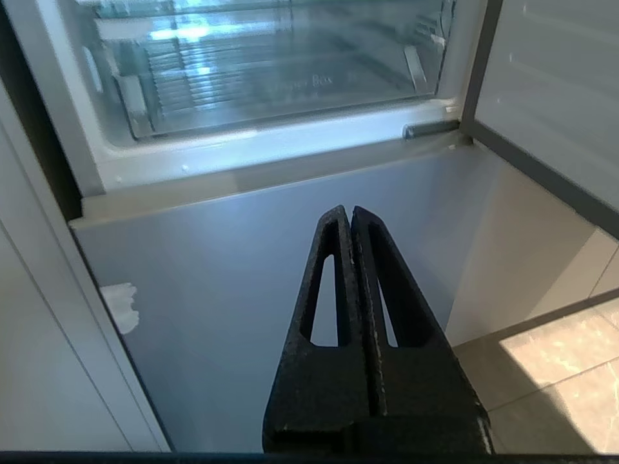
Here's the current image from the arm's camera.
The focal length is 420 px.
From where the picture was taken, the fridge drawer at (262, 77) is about 52.0cm away.
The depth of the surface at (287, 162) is 57.3cm.
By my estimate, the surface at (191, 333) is 62.8cm from the camera.
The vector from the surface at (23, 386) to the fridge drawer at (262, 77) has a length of 63.5cm.
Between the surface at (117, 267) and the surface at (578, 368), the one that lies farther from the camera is the surface at (578, 368).
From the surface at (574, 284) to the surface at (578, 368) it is 24.1cm.
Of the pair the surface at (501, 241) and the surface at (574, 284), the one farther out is the surface at (574, 284).
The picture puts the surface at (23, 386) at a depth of 69.1cm.
